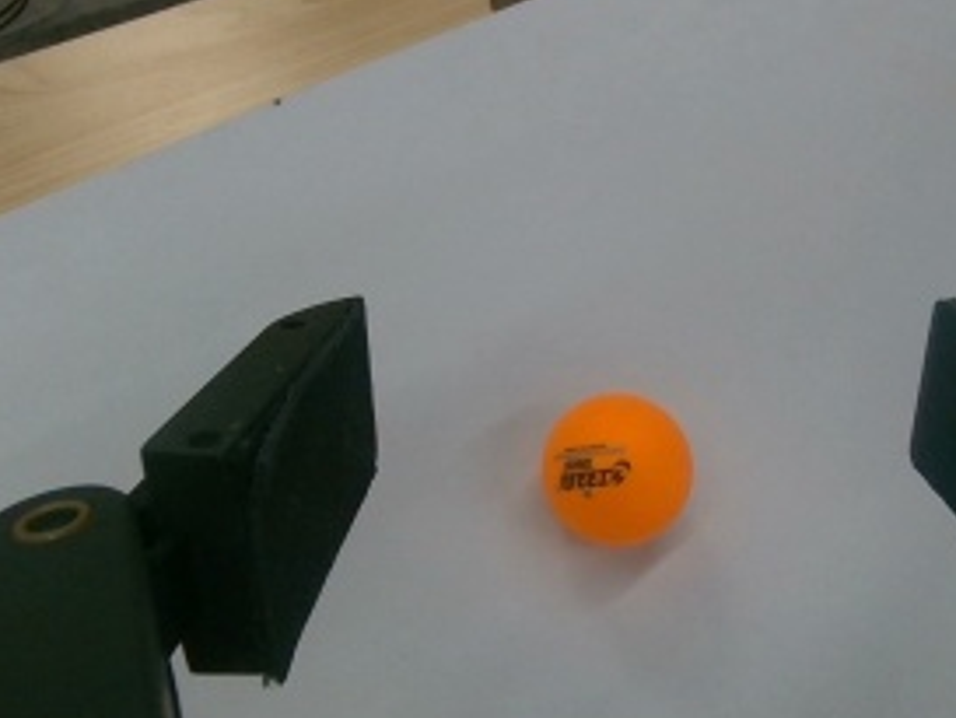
**What width must the gripper clear to close on the orange ball seen at x=614, y=457?
Options: 3.8 centimeters | 2.1 centimeters**
3.8 centimeters

**Need depth of the orange ball seen at x=614, y=457 from the camera.
Options: 18.7 centimeters | 41.0 centimeters**
18.7 centimeters

